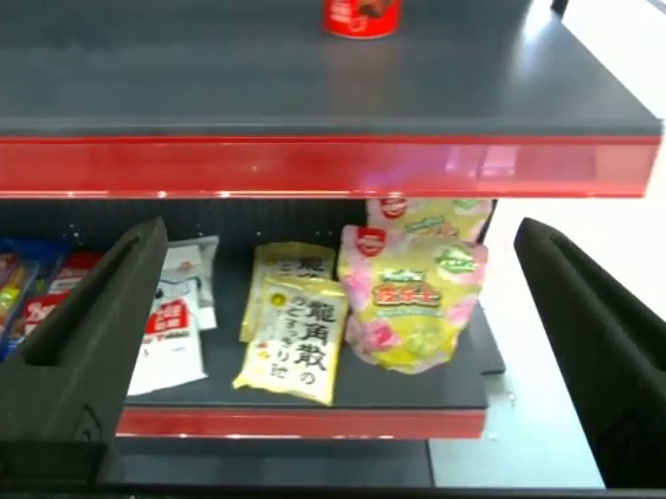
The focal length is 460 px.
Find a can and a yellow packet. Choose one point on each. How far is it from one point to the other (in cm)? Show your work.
Can: at (375, 21), depth ≈ 38.4 cm
Yellow packet: at (292, 359), depth ≈ 62.3 cm
Gap in the image plane ≈ 34.9 cm
Depth gap = 62.3 - 38.4 = 23.9 cm
Straight-line distance = sqrt(gap in the image plane^2 + depth gap^2) = sqrt(34.9^2 + 23.9^2) = 42.3 cm
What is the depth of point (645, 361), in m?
0.080
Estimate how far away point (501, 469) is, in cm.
104.8
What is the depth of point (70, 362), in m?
0.080
